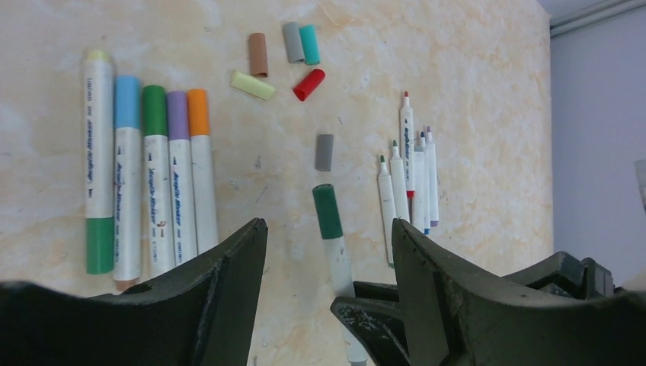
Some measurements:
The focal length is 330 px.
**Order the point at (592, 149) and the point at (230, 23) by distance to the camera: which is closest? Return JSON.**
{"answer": "point at (230, 23)"}

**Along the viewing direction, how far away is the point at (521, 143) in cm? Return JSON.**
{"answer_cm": 53.7}

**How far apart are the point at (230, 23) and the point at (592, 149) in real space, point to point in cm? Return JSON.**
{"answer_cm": 70.1}

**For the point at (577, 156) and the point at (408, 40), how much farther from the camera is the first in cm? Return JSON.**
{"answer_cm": 27.8}

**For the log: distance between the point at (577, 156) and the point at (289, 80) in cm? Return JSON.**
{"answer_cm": 64.6}

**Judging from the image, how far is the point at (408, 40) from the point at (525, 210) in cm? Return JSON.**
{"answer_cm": 35.0}

